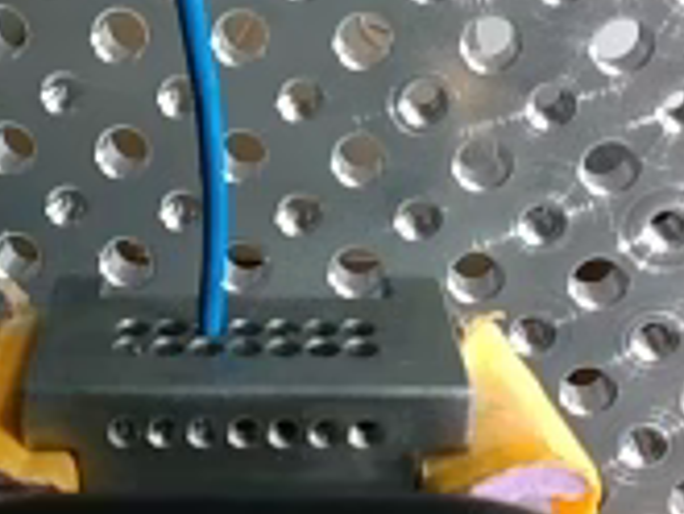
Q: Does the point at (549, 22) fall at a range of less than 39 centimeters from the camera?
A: Yes.
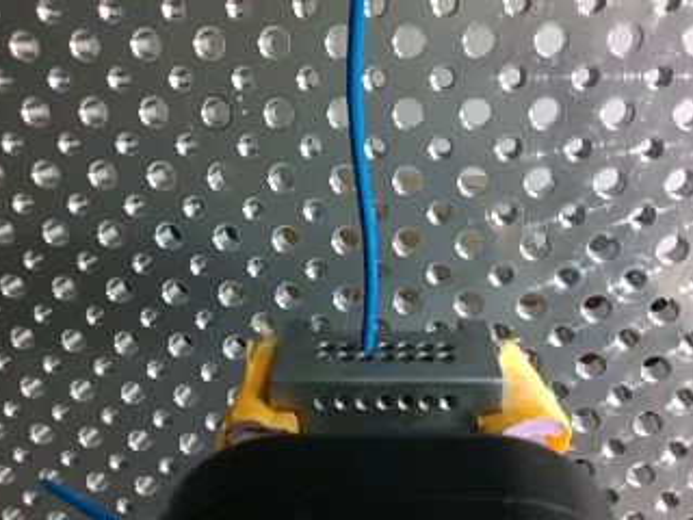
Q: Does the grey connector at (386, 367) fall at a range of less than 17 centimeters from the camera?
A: Yes.
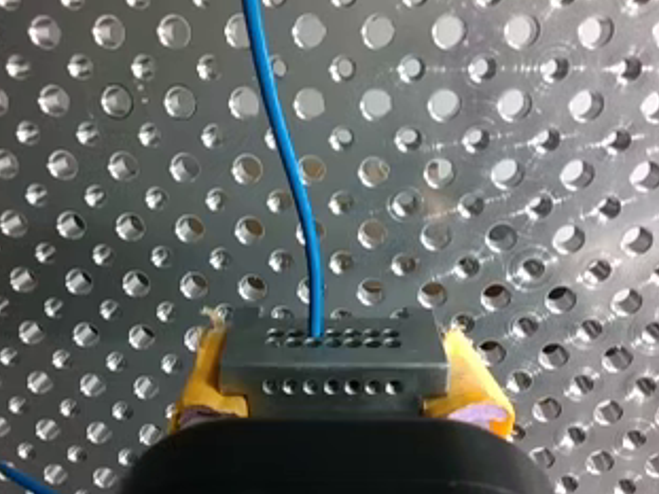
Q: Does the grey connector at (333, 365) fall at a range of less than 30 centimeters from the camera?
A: Yes.
